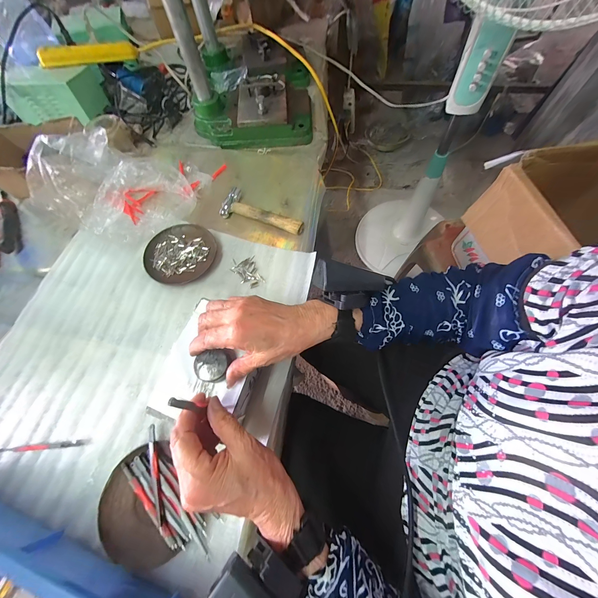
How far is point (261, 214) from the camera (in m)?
0.453
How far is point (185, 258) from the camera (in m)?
0.423
